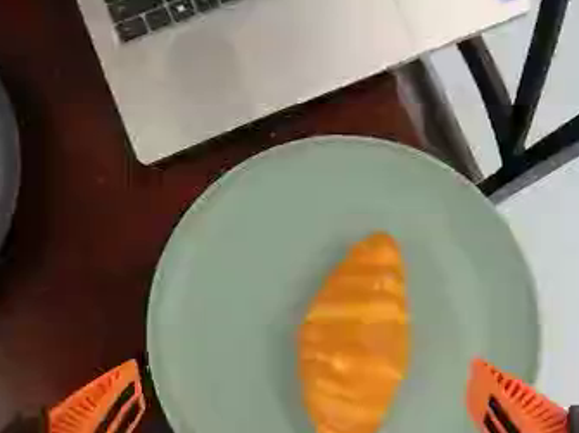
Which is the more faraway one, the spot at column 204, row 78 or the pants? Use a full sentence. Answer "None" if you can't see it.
None
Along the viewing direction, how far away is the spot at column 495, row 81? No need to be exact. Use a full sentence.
The image puts the spot at column 495, row 81 at a depth of 576 millimeters.
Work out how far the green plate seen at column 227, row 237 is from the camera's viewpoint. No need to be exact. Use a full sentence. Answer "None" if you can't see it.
The distance between the lens and the green plate seen at column 227, row 237 is 281 millimeters.
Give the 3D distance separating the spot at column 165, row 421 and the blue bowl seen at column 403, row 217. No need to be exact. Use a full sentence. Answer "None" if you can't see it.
None
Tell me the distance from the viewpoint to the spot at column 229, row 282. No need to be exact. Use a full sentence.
From the viewpoint of this photo, the spot at column 229, row 282 is 275 millimeters away.
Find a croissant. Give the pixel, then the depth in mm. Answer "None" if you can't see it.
column 356, row 347, 223 millimeters
